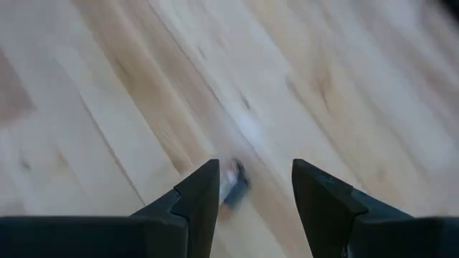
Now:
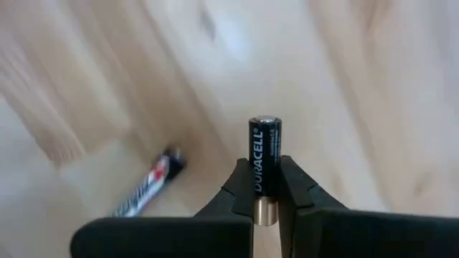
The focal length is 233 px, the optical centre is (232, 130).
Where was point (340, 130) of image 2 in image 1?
[326, 153]
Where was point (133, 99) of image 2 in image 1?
[222, 145]
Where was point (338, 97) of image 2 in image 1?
[320, 136]
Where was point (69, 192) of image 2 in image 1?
hidden
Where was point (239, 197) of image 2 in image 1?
on the gripper
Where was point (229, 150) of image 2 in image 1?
[269, 167]
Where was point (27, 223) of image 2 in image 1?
hidden
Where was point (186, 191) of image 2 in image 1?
[249, 190]
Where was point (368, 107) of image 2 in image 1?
[338, 140]
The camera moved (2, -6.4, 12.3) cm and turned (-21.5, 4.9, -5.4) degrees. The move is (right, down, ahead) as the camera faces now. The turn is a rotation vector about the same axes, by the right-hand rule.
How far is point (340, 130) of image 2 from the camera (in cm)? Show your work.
Same point in image 1: (326, 153)
Lens distortion: small
With the camera's turn undone = (326, 153) rotated by (21.5, -4.9, 5.4) degrees = (307, 73)
Shift in y = 73 - 130 = -57 px
Pixels from centre = 73 - 130 = -57 px
Depth = (focal length * move down - pixels from centre * move ahead) / shift = (233 * (-6.4) - (-57) * 12.3) / (-57) = (-1491.2 - (-701.1)) / (-57) = -790.1 / (-57) = 13.9 cm
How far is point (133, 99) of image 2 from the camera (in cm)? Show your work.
Same point in image 1: (222, 145)
Lens distortion: small
With the camera's turn undone = (222, 145) rotated by (21.5, -4.9, 5.4) degrees = (204, 53)
Shift in x = 204 - 133 = 71 px
Pixels from centre = 204 - 232 = -28 px
Depth = (focal length * move right - pixels from centre * move ahead) / shift = (233 * 2 - (-28) * 12.3) / 71 = (466 - (-344.4)) / 71 = 810.4 / 71 = 11.4 cm
